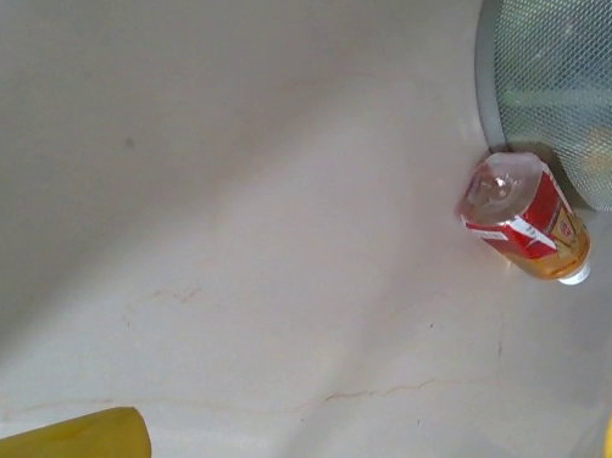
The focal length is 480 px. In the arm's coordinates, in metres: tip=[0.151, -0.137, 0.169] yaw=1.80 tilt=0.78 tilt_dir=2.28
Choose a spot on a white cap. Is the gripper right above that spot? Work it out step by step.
White cap: pixel (574, 278)
Spot straight below the gripper: (140, 304)
Error right in the image ~ 0.313 m
Error up in the image ~ -0.022 m, after correcting for the viewing angle (in raw pixels, the point is above the landing spot)
Image right, in the arm's axes = (cos(yaw), sin(yaw)) = (cos(1.80), sin(1.80)) = (-0.227, 0.974)
Image up, in the arm's axes = (-sin(yaw), cos(yaw)) = (-0.974, -0.227)
Move = error right * image right + error up * image up = 0.313 * (-0.227, 0.974) + (-0.022) * (-0.974, -0.227) = (-0.050, 0.310) m
Goal = tip + move = (0.151, -0.137) + (-0.050, 0.310) = (0.101, 0.173) m
Length of the move = sqrt((-0.050)**2 + 0.310**2) = 0.314 m
Lined up (within 0.02 m)? 0.314 >= 0.02, so no
